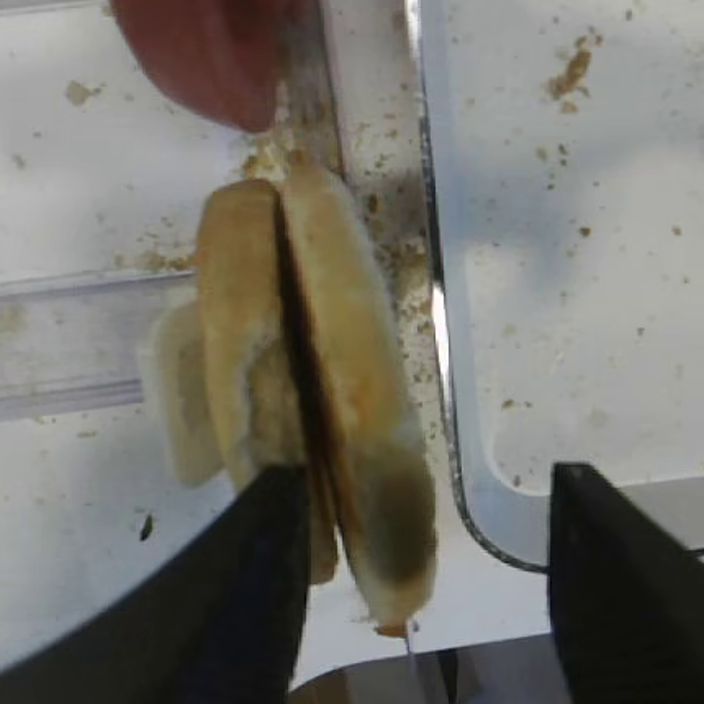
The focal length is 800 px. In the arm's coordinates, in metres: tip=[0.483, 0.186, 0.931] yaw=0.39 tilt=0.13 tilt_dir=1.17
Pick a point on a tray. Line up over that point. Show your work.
Tray: pixel (447, 408)
Where the gripper would land: (427, 502)
Gap right in the image: about 0.014 m
Gap up in the image: about -0.016 m, after correcting for the viewing angle (in raw pixels, the point is above the landing spot)
Image right, in the arm's axes = (cos(yaw), sin(yaw)) = (cos(0.39), sin(0.39)) = (0.925, 0.380)
Image up, in the arm's axes = (-sin(yaw), cos(yaw)) = (-0.380, 0.925)
Move = gap right * image right + gap up * image up = 0.014 * (0.925, 0.380) + (-0.016) * (-0.380, 0.925) = (0.019, -0.009) m
Target = tip + move = (0.483, 0.186) + (0.019, -0.009) = (0.502, 0.177) m
Distance to move = sqrt(0.019^2 + (-0.009)^2) = 0.021 m
Lined up already (within 0.02 m)? 0.021 >= 0.02, so no
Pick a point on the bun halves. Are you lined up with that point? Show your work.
Bun halves: pixel (356, 367)
Where the gripper would land: (427, 502)
Gap right in the image: about -0.011 m
Gap up in the image: about 0.022 m
Image right, in the arm's axes = (cos(yaw), sin(yaw)) = (cos(0.39), sin(0.39)) = (0.925, 0.380)
Image up, in the arm's axes = (-sin(yaw), cos(yaw)) = (-0.380, 0.925)
Move = gap right * image right + gap up * image up = -0.011 * (0.925, 0.380) + 0.022 * (-0.380, 0.925) = (-0.019, 0.016) m
Target = tip + move = (0.483, 0.186) + (-0.019, 0.016) = (0.464, 0.202) m
Distance to move = sqrt((-0.019)^2 + 0.016^2) = 0.025 m
Lined up (within 0.02 m)? 0.025 >= 0.02, so no
